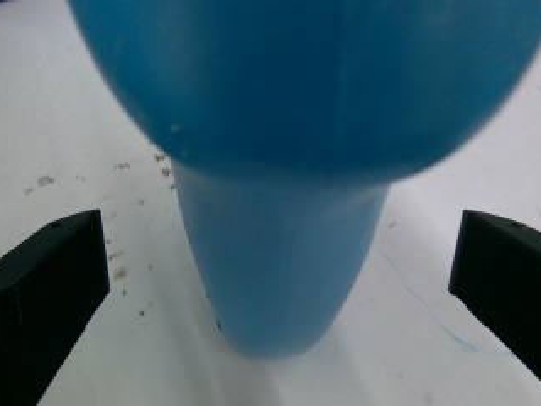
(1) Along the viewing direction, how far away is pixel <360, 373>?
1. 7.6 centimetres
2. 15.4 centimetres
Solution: 2
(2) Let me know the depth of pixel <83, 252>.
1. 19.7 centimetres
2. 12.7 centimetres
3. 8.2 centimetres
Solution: 3
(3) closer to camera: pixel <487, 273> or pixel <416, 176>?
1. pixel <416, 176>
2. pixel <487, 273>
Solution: 2
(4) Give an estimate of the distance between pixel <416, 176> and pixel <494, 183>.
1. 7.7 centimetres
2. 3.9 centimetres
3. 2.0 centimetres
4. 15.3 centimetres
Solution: 2
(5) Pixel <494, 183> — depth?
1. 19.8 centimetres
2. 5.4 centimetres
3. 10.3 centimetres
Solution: 1
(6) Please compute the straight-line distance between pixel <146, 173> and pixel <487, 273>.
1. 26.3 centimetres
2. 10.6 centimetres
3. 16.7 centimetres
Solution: 3
